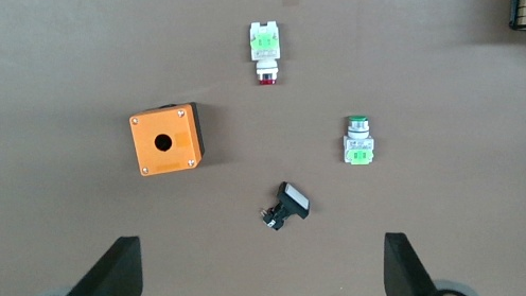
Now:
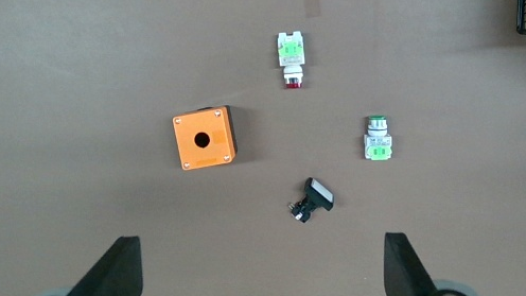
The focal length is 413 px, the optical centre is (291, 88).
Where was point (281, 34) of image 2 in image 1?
[254, 24]
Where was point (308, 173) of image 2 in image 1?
[281, 177]
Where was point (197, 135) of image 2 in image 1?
[158, 137]
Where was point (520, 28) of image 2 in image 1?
[513, 23]
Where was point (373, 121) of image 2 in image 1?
[354, 122]
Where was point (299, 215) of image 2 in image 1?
[272, 223]
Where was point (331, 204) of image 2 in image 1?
[306, 211]
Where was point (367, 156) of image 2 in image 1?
[346, 160]
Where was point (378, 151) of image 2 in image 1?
[358, 154]
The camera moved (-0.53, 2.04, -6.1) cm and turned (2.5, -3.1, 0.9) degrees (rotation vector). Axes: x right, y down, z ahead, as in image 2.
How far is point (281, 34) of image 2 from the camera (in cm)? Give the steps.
In image 1: (254, 24)
Lens distortion: small
With the camera's turn undone = (254, 24) rotated by (-2.5, 3.1, -0.9) degrees = (276, 43)
Disparity in y = 43 - 34 = 9 px, too small to triangulate
Estimated depth ≈ 61.5 cm
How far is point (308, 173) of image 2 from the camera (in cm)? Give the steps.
In image 1: (281, 177)
Lens distortion: small
With the camera's turn undone = (281, 177) rotated by (-2.5, 3.1, -0.9) degrees = (305, 196)
Disparity in y = 196 - 173 = 23 px
Pixels from centre = 196 - 88 = 108 px
Depth = (focal length * move down - pixels from centre * move ahead) / disparity = (413 * 2.04 - 108 * (-6.1)) / 23 = (842.52 - (-658.8)) / 23 = 1501.32 / 23 = 65.3 cm
